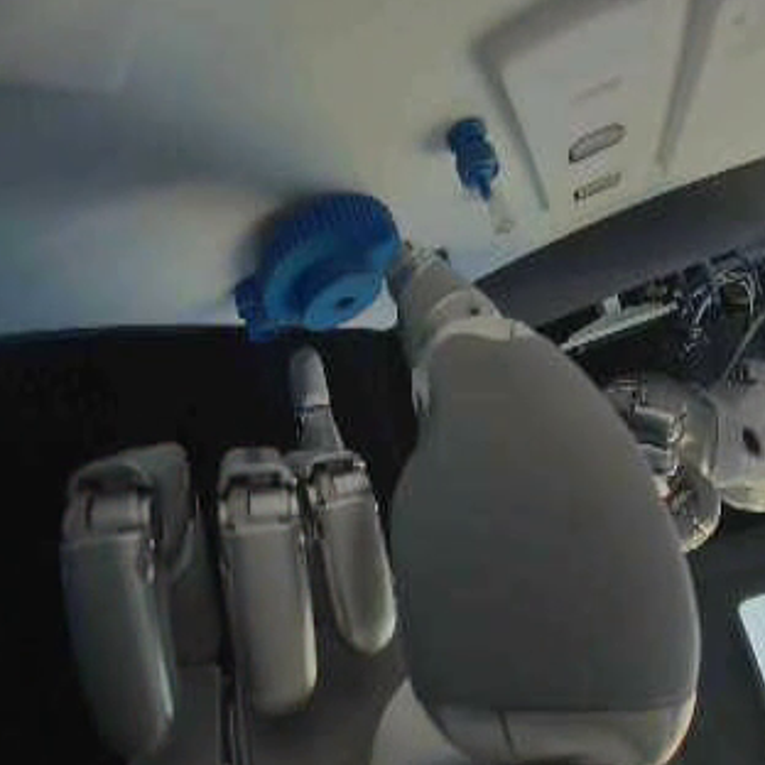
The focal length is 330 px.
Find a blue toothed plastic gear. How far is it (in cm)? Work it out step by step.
Position in the image: (327, 258)
Edge pixels: (290, 215), (342, 320)
Apparent span = √((342 - 290)² + (320 - 215)²) = 117 px
Actual span ≈ 4.1 cm
Depth = focal length × actual span / apparent span = 330 × 4.1 / 117 = 11.6 cm
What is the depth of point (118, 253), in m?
0.081
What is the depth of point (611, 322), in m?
1.252
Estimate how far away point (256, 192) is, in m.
0.090
